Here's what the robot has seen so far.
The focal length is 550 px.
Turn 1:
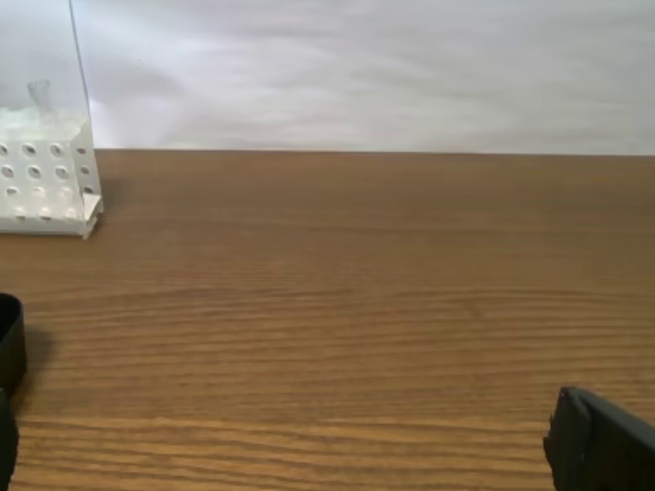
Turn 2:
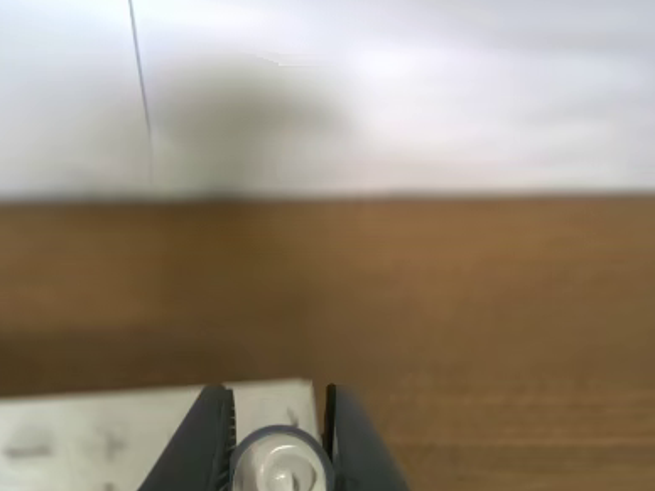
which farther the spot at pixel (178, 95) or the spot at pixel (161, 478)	the spot at pixel (178, 95)
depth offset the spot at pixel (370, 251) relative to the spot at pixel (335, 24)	103 millimeters
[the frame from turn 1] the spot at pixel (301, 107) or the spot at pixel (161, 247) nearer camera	the spot at pixel (161, 247)
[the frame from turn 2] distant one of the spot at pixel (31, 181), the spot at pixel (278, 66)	the spot at pixel (31, 181)
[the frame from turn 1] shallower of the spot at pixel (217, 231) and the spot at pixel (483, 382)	the spot at pixel (483, 382)
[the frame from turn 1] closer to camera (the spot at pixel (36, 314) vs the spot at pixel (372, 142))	the spot at pixel (36, 314)
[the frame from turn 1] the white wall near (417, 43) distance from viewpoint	576 millimeters
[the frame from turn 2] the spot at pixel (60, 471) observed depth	184 millimeters
